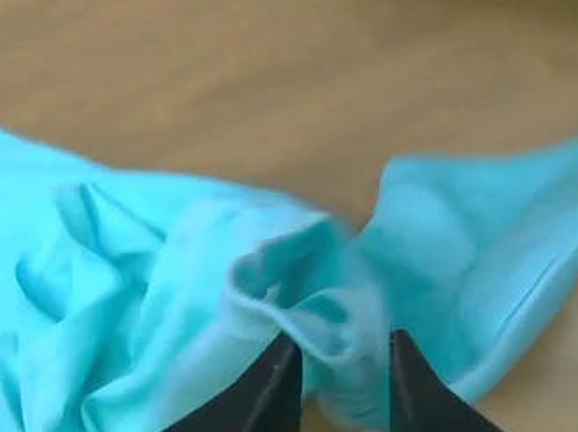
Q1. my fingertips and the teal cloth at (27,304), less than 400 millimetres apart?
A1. Yes.

